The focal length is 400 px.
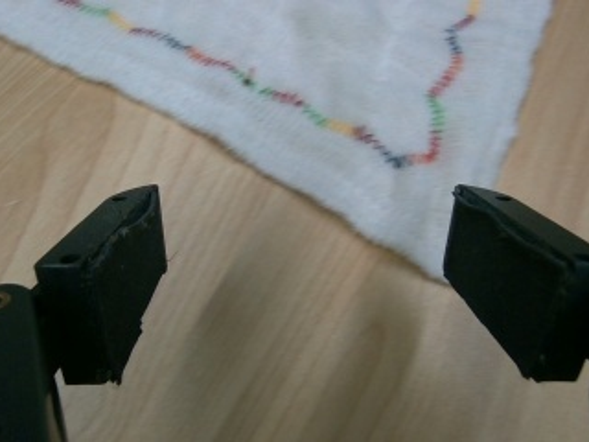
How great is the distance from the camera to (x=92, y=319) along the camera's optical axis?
6.8 centimetres

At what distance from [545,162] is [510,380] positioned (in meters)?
0.074

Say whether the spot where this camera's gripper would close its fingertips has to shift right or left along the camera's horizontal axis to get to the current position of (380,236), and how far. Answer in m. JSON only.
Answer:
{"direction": "right", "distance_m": 0.026}

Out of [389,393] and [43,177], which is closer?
[389,393]

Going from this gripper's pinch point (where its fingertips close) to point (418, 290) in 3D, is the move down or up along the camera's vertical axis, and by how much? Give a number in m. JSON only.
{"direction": "down", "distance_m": 0.025}

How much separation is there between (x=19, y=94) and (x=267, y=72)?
0.095 metres

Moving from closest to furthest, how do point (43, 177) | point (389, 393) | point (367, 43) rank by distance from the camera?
1. point (389, 393)
2. point (43, 177)
3. point (367, 43)

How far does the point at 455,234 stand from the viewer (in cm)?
10.0

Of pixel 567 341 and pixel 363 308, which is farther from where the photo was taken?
pixel 363 308

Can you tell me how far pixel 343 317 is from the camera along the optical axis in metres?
0.119

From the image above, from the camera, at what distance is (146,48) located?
0.156 metres

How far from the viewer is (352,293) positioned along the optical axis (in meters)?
0.122

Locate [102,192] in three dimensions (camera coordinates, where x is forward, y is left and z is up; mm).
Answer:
(133, 65, 10)

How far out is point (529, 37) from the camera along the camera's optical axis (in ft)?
0.527

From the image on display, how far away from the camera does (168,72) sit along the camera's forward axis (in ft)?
0.499

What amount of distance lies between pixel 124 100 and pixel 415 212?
113 millimetres

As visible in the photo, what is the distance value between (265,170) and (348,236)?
0.036 metres

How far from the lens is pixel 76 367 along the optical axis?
0.232 feet

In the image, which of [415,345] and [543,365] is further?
[415,345]

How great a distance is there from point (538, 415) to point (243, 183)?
0.109 metres

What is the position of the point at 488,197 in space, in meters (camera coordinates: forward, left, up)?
(0.092, -0.044, 0.005)

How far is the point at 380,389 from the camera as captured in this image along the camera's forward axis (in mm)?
112

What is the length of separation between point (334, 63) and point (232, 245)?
82mm

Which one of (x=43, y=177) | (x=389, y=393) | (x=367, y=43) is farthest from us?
(x=367, y=43)

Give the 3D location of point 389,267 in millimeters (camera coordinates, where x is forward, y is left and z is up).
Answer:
(125, -29, -15)

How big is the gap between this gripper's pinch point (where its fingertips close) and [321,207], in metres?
0.026

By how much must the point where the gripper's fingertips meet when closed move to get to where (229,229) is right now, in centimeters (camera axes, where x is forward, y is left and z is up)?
(2.1, 2.2, -0.7)
